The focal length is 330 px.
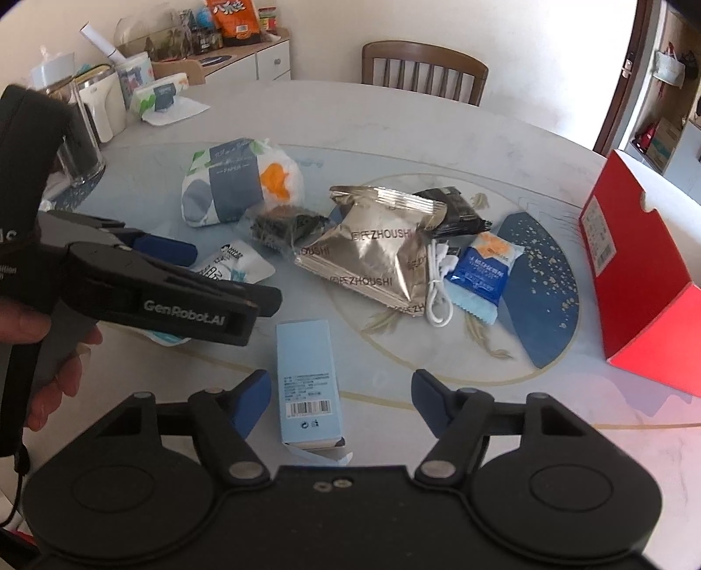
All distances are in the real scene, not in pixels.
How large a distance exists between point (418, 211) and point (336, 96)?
39.4 cm

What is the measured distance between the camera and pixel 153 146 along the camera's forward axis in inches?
15.91

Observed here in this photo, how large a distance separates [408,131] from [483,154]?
0.112 m

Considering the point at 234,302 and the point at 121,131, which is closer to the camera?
the point at 234,302

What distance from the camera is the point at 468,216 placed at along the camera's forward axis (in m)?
0.258

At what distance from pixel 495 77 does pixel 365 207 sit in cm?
115.8

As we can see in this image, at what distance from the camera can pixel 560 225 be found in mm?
312

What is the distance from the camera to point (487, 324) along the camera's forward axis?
230 millimetres

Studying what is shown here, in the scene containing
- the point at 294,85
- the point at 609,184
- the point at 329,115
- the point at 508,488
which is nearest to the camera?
the point at 508,488

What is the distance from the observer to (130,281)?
0.105m

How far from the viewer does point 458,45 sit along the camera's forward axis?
85.5cm

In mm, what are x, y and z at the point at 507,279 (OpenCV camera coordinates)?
(134, -18, 244)

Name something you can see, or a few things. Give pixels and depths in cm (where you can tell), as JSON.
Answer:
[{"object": "light blue box", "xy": [309, 386]}, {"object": "pouch", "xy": [232, 265], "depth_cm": 23.5}, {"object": "glass", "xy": [81, 154]}]

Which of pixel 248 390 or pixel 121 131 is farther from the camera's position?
pixel 121 131

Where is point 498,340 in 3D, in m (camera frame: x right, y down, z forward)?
(0.114, 0.029, 0.222)

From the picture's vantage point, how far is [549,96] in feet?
2.907

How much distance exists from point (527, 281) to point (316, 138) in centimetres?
31.2

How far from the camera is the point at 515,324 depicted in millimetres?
230
